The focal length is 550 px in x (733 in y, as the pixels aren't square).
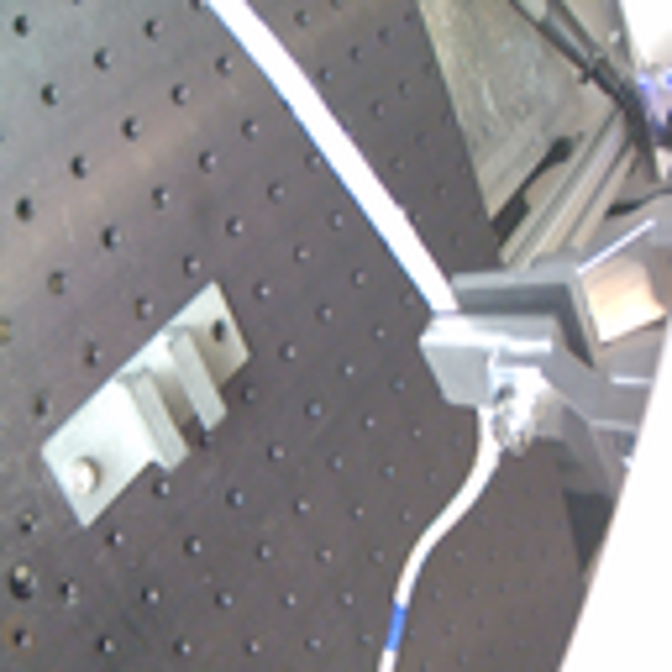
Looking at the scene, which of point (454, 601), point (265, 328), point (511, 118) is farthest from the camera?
point (511, 118)

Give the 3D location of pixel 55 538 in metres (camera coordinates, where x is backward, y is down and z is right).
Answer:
(-0.189, 0.059, -0.106)

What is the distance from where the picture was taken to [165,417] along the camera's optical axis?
0.189 meters

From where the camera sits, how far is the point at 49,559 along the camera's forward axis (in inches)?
7.40

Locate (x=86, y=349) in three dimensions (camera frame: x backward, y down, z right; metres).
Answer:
(-0.201, 0.004, -0.096)

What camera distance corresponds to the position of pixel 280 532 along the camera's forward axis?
0.251m

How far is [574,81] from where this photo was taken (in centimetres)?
67.2

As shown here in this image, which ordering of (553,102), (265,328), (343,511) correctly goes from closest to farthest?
(265,328)
(343,511)
(553,102)

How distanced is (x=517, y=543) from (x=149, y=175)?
0.301 metres

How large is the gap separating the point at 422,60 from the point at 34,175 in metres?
0.218

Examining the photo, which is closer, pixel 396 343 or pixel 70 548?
pixel 70 548

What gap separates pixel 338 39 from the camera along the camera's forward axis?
0.268 m

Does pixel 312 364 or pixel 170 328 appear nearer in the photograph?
pixel 170 328

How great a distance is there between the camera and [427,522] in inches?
12.18

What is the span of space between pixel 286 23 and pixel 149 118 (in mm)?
80

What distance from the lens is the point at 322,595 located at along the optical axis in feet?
0.871

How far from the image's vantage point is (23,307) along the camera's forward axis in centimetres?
18.3

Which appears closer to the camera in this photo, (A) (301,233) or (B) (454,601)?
(A) (301,233)

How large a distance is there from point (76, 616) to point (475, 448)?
23.9 centimetres

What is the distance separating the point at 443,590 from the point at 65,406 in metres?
0.233

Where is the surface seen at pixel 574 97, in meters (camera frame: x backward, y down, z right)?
(-0.671, -0.240, 0.328)

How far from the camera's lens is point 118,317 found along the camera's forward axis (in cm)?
20.5

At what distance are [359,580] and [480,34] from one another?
458mm
